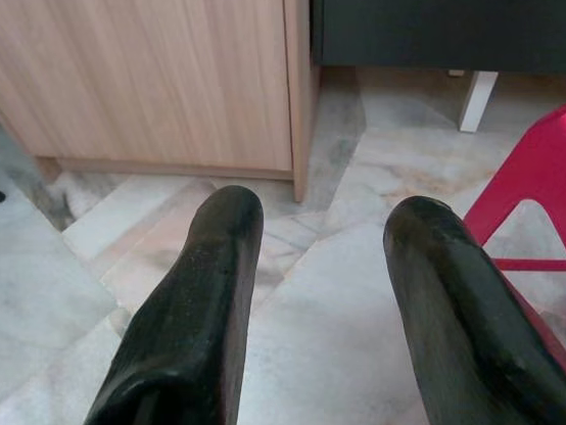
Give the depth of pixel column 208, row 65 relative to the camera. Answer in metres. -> 0.624m
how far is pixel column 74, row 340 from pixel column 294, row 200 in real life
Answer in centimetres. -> 45.9cm
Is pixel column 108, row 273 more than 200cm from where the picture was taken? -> no
